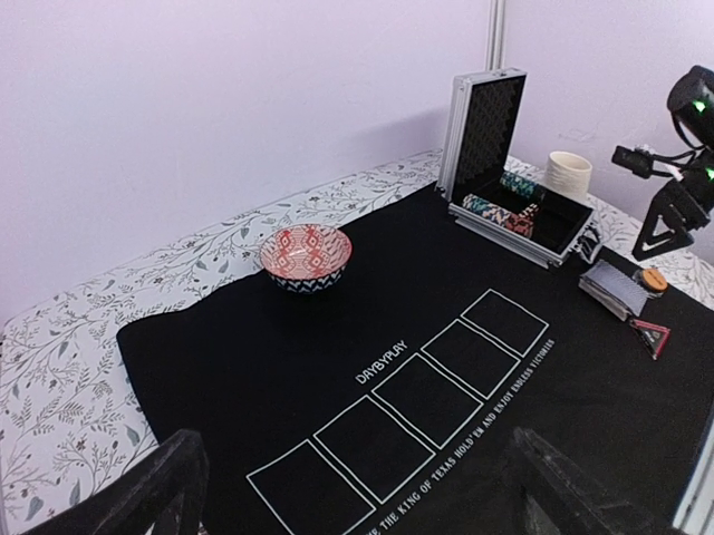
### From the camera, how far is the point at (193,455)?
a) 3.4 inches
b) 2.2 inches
a

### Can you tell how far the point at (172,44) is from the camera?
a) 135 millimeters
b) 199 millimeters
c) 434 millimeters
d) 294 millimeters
c

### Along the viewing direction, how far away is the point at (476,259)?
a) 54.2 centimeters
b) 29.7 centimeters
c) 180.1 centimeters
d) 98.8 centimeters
a

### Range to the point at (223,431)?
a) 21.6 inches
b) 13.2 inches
b

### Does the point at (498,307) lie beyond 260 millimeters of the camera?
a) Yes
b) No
a

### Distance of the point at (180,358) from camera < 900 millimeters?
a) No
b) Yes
b

